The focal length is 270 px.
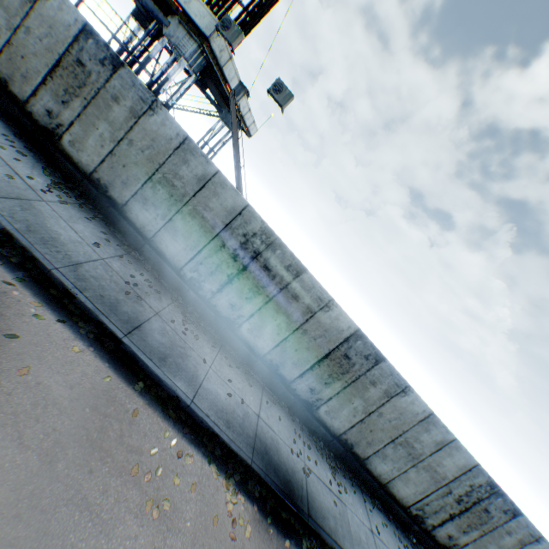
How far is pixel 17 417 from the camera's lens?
11.4 feet

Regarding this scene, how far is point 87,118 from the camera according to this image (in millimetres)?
7516

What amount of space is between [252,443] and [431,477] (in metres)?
6.96

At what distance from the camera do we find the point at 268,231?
25.7ft

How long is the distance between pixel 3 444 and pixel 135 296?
376 centimetres

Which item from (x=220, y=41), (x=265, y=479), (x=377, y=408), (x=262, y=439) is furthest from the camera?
(x=220, y=41)

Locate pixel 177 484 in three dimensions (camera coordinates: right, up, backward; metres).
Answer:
(-1.60, -3.44, -4.51)

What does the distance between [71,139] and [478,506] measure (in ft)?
56.1

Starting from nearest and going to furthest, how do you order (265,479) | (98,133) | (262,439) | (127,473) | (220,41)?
(127,473)
(265,479)
(262,439)
(98,133)
(220,41)

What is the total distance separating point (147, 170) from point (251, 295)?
15.1 ft

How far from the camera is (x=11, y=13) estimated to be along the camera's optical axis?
280 inches

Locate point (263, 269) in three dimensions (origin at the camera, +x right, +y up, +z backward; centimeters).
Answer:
(-31, 14, -806)

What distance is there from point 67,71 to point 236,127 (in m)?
11.2

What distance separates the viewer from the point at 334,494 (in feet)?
24.8

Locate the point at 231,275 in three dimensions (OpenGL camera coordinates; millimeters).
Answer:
(-1286, -38, -8148)

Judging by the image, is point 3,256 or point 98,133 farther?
point 98,133

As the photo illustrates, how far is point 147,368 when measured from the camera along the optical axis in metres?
5.53

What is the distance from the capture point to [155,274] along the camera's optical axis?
26.4ft

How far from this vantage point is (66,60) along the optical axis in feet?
23.8

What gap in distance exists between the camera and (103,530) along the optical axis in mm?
3379

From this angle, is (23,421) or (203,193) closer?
(23,421)

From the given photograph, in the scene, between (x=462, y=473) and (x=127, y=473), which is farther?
(x=462, y=473)

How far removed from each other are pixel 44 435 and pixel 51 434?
88 mm
